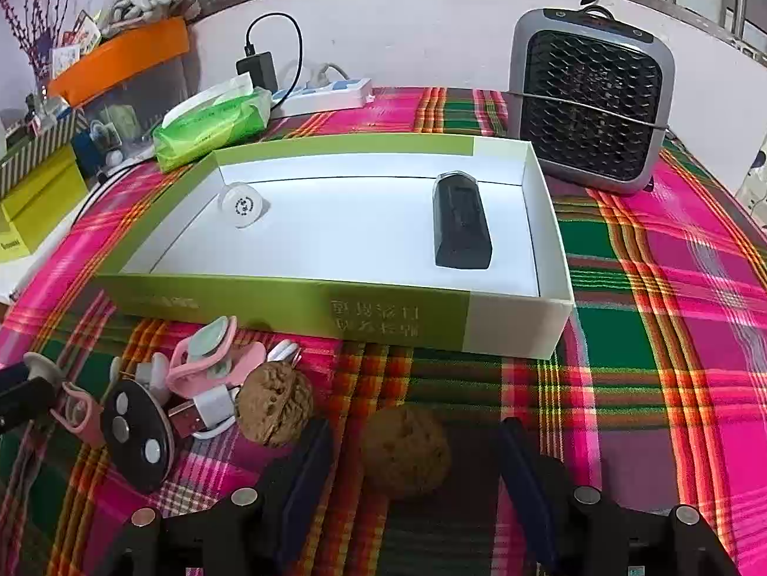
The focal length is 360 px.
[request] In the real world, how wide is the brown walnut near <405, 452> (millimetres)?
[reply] 27 mm
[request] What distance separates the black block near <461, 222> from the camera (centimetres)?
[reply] 17 cm
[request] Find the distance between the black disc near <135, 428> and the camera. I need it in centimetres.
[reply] 11 cm
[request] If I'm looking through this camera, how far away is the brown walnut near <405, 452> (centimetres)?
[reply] 10 cm
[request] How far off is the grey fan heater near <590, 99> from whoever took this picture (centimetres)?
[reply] 18 cm
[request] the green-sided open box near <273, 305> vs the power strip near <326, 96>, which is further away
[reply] The power strip
